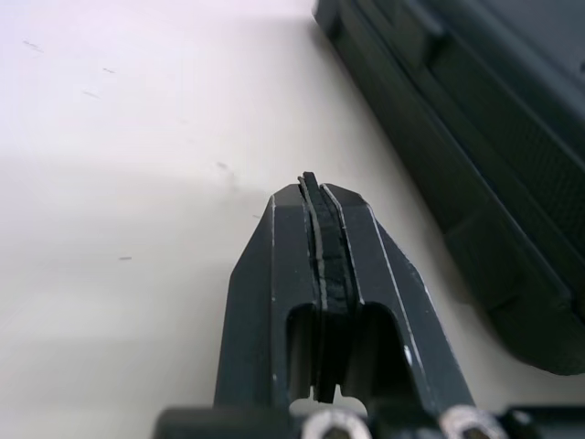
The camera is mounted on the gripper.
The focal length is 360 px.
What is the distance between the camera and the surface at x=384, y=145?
It's about 6.0 in away.

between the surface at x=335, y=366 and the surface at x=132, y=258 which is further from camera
It would be the surface at x=132, y=258.

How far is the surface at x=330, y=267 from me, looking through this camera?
Roughly 2.4 in from the viewpoint.

